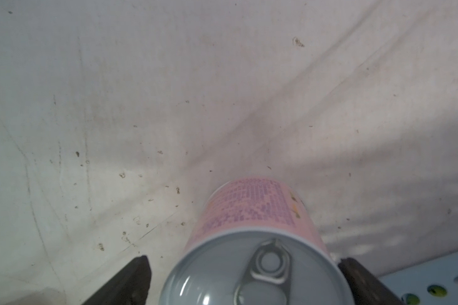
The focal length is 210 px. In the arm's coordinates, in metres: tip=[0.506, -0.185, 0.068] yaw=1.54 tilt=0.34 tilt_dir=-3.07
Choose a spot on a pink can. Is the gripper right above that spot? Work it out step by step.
Pink can: pixel (256, 282)
Spot straight below the gripper: (246, 269)
Offset right in the picture: about 0.004 m
Offset up in the picture: about 0.006 m (measured in the arm's xy plane; from this camera angle, the point appears below the landing spot)
Picture right, in the arm's axes = (cos(yaw), sin(yaw)) = (cos(1.54), sin(1.54)) = (0.031, 1.000)
Picture up, in the arm's axes = (-sin(yaw), cos(yaw)) = (-1.000, 0.031)
Move = offset right * picture right + offset up * picture up = 0.004 * (0.031, 1.000) + 0.006 * (-1.000, 0.031) = (-0.006, 0.004) m
Target = tip + move = (0.506, -0.185) + (-0.006, 0.004) = (0.500, -0.181) m
Length of the move = sqrt((-0.006)^2 + 0.004^2) = 0.007 m
Lined up (within 0.02 m)? 0.007 < 0.02, so yes
